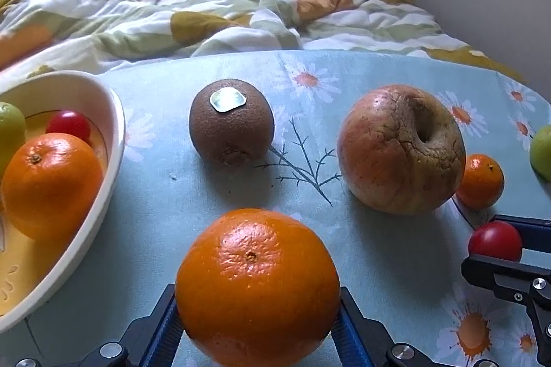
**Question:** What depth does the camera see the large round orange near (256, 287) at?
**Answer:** Maybe 3.3 inches.

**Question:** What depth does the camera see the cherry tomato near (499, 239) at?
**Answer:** Maybe 5.0 inches.

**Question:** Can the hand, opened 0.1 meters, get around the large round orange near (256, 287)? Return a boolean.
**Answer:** True

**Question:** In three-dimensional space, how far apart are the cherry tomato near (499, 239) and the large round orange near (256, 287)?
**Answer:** Straight line: 5.4 inches.

